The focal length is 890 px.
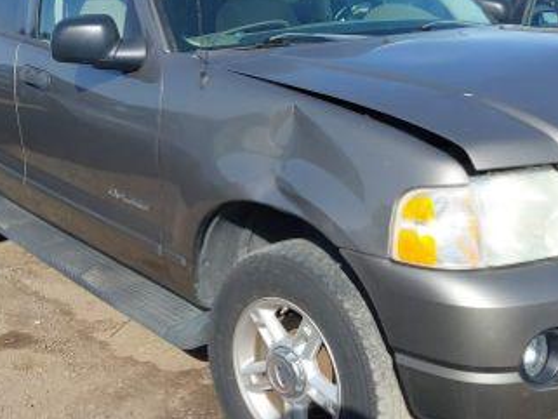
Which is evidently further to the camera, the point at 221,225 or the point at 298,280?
the point at 221,225

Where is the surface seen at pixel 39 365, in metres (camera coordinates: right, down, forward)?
(-1.06, 0.69, 4.00)

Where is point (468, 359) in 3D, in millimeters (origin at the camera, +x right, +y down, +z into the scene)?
(506, 399, 2349)

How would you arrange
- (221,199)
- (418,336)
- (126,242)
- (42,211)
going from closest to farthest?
(418,336), (221,199), (126,242), (42,211)

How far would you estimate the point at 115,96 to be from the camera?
11.4 ft

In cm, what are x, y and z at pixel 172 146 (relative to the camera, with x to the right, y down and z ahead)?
(-38, -22, 318)

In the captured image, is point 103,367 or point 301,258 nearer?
point 301,258

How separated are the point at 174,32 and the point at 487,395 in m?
1.76

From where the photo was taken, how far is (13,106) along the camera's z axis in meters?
4.28

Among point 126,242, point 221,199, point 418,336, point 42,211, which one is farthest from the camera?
point 42,211

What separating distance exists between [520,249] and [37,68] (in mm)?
2474

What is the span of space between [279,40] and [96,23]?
66cm

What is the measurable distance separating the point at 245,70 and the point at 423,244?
3.20ft

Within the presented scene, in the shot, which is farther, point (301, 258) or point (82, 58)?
point (82, 58)

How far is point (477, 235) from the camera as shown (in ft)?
7.80

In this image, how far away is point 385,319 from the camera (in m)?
2.49

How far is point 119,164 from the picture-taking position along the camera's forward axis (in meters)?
3.53

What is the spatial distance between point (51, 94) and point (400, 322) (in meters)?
2.14

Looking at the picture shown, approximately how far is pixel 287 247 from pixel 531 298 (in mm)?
803

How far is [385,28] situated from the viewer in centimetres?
356

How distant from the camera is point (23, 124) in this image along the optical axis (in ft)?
13.9

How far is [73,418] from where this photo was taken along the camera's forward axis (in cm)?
354

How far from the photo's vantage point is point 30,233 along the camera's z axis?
4530mm
